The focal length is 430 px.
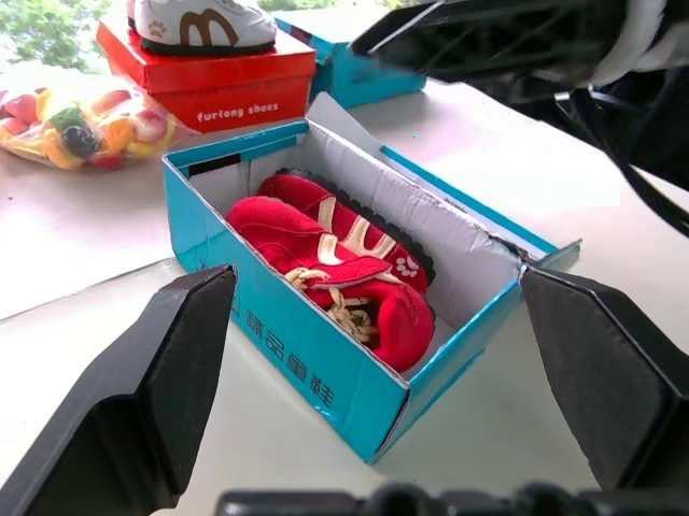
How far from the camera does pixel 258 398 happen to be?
9.49 inches

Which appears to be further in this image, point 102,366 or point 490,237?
point 490,237

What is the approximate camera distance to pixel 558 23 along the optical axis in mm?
141

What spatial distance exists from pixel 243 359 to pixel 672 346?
228 millimetres

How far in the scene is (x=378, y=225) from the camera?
289mm

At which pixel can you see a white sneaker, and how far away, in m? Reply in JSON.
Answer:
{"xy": [199, 24], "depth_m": 0.382}

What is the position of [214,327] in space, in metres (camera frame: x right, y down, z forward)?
(-0.027, 0.014, 0.088)

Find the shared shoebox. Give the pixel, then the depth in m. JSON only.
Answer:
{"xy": [290, 343], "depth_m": 0.224}

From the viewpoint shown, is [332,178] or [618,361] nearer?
[618,361]

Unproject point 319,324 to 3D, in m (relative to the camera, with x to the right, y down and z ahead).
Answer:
(-0.012, 0.029, 0.196)

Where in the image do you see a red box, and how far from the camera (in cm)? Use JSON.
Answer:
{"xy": [215, 82], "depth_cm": 40.2}

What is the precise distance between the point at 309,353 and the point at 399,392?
5.8cm

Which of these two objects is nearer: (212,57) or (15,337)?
(15,337)

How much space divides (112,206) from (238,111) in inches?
6.66

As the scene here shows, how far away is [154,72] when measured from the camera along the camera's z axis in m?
0.366

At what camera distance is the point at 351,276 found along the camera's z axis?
0.223 meters

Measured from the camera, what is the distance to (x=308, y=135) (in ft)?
1.044

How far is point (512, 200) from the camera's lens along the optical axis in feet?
1.488

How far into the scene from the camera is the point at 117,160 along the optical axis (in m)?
0.342

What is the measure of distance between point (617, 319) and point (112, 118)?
0.370 metres
